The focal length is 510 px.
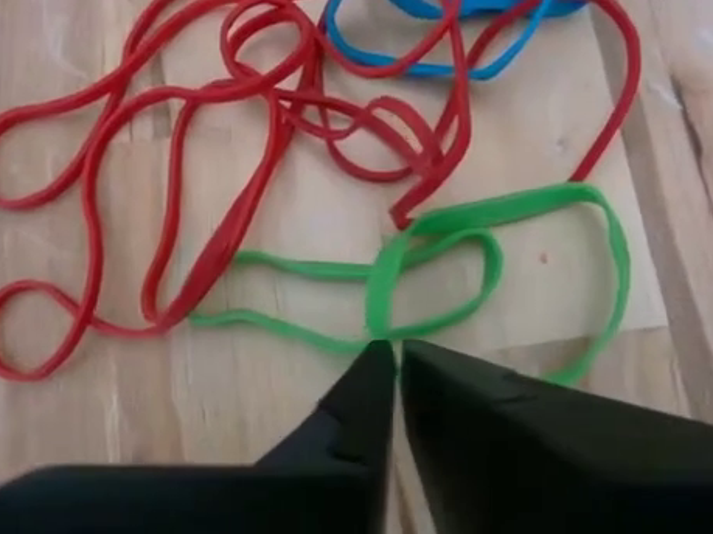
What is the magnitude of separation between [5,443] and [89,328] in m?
0.03

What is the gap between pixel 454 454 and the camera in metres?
0.06

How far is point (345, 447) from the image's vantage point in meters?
0.06

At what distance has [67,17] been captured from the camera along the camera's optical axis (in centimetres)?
13.9

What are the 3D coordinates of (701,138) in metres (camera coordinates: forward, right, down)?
(0.130, 0.088, -0.033)

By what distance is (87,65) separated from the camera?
0.14 meters

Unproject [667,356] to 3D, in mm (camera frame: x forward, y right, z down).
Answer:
(119, 73, 21)

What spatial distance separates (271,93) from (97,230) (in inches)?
2.20

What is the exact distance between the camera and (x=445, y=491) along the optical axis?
6.7 cm

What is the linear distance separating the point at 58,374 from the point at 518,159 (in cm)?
12.6

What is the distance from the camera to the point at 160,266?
0.12 meters

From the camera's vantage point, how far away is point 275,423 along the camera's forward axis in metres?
0.12

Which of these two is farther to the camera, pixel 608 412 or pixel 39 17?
pixel 39 17

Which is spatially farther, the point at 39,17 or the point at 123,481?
the point at 39,17

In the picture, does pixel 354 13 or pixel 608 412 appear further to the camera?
pixel 354 13

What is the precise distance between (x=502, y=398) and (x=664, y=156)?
0.09 m

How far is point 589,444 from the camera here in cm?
5.1

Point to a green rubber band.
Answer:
(499, 256)
